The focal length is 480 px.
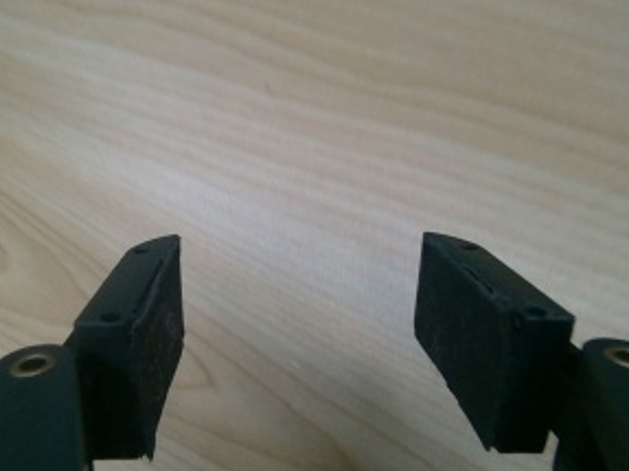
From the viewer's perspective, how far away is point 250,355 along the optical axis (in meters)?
0.129

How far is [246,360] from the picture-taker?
12.9 centimetres

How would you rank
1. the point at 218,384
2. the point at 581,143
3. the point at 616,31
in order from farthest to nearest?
the point at 616,31 > the point at 581,143 > the point at 218,384

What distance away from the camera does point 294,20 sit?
196 millimetres

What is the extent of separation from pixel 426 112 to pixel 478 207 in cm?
4.1

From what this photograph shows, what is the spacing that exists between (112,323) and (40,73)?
0.161m

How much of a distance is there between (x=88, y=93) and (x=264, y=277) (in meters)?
0.104

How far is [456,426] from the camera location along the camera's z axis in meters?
0.123

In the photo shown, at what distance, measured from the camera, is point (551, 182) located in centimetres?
16.1

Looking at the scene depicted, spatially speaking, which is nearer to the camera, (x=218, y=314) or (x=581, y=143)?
(x=218, y=314)

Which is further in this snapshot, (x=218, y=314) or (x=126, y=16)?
(x=126, y=16)

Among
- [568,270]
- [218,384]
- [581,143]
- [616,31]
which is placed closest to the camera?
[218,384]

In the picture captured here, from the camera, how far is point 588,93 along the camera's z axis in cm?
18.0

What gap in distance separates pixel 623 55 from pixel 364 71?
96mm

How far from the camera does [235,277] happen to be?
0.461 ft

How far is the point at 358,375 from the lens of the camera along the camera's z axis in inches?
5.05

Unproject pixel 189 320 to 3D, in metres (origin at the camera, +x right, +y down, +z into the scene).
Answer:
(-0.036, 0.024, 0.133)

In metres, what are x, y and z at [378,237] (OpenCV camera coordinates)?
(0.019, 0.001, 0.149)

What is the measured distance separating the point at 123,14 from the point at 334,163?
4.69 inches

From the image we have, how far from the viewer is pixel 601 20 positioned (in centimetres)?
20.0

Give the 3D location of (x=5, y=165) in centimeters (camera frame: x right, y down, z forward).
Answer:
(-10.9, -2.5, 15.7)

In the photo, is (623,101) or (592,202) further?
(623,101)
